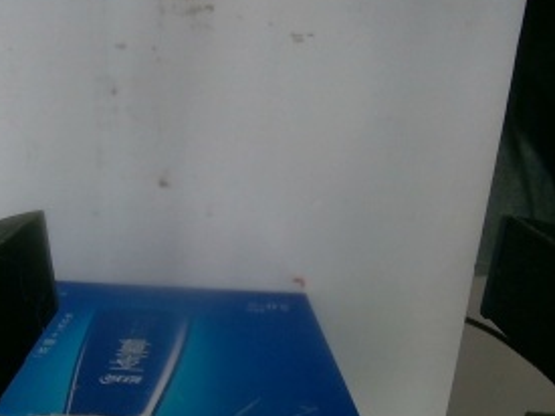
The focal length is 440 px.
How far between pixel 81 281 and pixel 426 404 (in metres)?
0.323

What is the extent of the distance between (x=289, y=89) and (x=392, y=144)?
90mm

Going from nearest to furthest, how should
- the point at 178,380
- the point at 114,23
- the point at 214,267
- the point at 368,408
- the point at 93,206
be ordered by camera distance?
the point at 178,380
the point at 114,23
the point at 93,206
the point at 214,267
the point at 368,408

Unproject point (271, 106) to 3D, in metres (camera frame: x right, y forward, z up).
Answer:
(-0.005, 0.328, 0.076)

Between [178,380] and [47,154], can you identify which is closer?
[178,380]

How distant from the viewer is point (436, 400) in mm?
410

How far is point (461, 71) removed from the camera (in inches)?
13.46

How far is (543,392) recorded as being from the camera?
123.2 cm

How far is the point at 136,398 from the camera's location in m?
0.216

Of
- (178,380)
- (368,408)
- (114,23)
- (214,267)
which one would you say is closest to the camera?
(178,380)

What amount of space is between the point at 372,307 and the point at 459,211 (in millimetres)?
105

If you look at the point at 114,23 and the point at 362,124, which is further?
the point at 362,124

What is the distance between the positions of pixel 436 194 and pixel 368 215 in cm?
5.6

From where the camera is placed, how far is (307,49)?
32.2cm

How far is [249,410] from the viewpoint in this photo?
0.218m

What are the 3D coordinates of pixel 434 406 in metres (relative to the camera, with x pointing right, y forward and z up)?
(0.141, 0.411, -0.180)

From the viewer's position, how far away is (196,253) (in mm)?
347

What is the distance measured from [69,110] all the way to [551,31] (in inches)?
16.03

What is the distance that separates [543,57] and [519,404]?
3.692ft

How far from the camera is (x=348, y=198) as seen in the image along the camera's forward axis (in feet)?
1.160

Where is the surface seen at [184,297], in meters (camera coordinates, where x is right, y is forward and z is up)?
(-0.073, 0.335, -0.070)

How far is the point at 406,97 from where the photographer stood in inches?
13.43

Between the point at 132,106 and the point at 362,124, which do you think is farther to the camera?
the point at 362,124
